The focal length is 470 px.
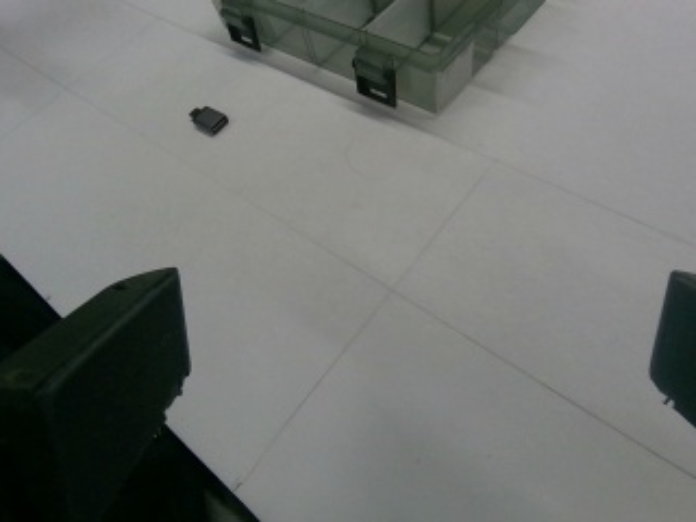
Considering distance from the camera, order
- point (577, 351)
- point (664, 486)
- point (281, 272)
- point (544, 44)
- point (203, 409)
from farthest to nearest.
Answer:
point (544, 44)
point (281, 272)
point (203, 409)
point (577, 351)
point (664, 486)

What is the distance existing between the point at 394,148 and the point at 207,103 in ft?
0.453

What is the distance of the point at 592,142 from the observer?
0.243 meters

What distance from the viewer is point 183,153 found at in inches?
11.86

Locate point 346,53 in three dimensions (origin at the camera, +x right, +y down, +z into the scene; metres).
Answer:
(0.000, -0.122, 0.277)

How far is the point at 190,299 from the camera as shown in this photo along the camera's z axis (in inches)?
9.72

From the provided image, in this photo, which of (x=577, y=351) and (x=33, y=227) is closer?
(x=577, y=351)

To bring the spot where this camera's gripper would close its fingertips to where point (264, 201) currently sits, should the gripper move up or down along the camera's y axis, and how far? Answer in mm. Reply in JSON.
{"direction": "up", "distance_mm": 40}

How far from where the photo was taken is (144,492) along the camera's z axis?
8.04 inches

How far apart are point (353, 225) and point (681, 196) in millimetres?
160

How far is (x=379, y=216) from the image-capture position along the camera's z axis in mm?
247

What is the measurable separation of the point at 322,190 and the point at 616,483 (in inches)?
7.52

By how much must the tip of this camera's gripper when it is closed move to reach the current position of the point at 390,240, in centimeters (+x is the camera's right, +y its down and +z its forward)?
(0.7, -1.7, 12.7)

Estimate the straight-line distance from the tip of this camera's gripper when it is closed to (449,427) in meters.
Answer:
0.102

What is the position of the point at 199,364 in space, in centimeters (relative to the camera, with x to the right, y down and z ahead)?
(-7.0, 4.9, 22.8)

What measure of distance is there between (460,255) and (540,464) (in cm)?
9.7

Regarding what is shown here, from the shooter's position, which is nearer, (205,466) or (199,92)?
(205,466)

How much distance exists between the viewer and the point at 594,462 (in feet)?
0.562

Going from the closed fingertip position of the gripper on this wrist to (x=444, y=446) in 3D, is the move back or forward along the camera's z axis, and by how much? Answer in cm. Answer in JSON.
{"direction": "forward", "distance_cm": 7.4}

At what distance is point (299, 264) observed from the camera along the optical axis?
0.797ft

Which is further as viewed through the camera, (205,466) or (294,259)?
(294,259)

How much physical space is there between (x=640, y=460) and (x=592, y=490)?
2.1cm

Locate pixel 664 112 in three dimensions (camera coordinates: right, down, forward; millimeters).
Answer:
(170, -80, 243)

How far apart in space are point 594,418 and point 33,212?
329 millimetres

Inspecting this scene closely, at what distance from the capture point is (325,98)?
11.82 inches

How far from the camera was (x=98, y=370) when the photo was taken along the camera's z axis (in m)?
0.066

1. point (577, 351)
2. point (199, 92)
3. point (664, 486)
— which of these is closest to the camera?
point (664, 486)
